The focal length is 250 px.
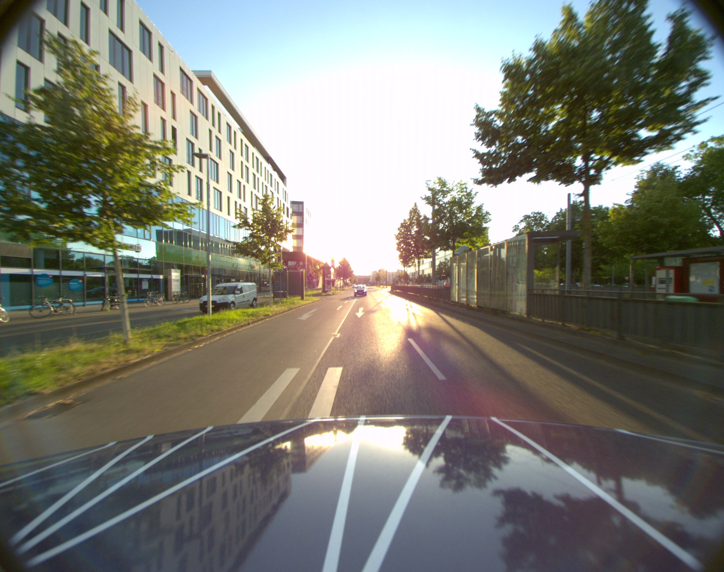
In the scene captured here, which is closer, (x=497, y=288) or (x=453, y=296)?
(x=497, y=288)

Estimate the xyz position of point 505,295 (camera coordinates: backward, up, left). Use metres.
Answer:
(-8.98, -0.24, -5.04)

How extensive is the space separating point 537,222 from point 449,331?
5482 cm

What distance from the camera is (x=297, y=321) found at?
1188 cm

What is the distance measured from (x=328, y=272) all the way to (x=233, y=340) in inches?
1300

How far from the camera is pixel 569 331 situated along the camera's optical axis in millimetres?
6354

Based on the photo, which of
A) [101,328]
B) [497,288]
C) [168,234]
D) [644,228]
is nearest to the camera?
[168,234]

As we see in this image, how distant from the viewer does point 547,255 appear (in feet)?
148

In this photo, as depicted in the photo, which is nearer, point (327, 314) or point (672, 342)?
point (672, 342)

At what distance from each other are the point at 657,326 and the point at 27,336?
17749 millimetres

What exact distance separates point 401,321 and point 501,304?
155 inches

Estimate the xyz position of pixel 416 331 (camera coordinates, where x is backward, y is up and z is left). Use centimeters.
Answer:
(-871, -146, -183)

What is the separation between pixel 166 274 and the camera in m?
24.9

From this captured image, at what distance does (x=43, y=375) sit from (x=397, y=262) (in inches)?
1379

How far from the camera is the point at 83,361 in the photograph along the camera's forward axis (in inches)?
202

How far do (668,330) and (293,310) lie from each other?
51.1 ft

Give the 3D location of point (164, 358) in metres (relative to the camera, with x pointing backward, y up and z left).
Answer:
(-5.88, -1.60, 4.60)

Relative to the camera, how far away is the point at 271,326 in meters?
10.8

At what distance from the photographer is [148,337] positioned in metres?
7.80

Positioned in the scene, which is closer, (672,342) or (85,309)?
(672,342)

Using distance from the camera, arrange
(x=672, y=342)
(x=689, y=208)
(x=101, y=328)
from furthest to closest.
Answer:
(x=689, y=208) > (x=101, y=328) > (x=672, y=342)

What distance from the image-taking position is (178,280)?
25339mm

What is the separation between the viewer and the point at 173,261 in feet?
83.2
